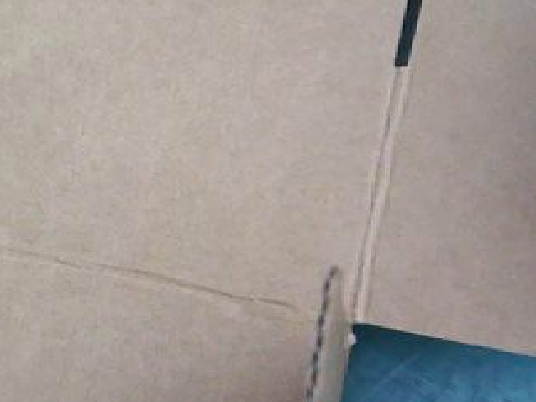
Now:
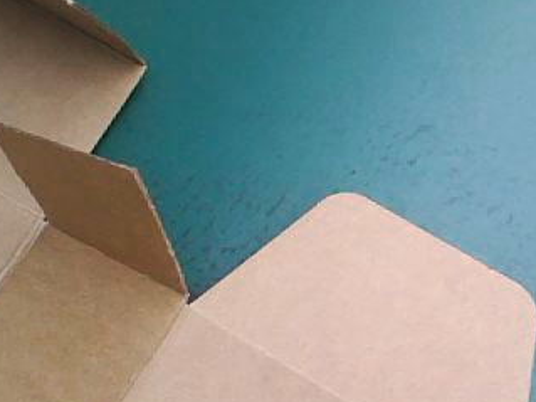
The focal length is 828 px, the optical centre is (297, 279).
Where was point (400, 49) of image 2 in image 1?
out of view
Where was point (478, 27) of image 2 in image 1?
out of view
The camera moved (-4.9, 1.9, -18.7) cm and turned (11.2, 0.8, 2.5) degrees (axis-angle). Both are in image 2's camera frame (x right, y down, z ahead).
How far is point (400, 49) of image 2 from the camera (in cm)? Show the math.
In image 1: out of view, so can't triangulate
Depth by eye ≈ 47.0 cm
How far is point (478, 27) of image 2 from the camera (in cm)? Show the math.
In image 1: out of view, so can't triangulate
Depth by eye ≈ 47.2 cm
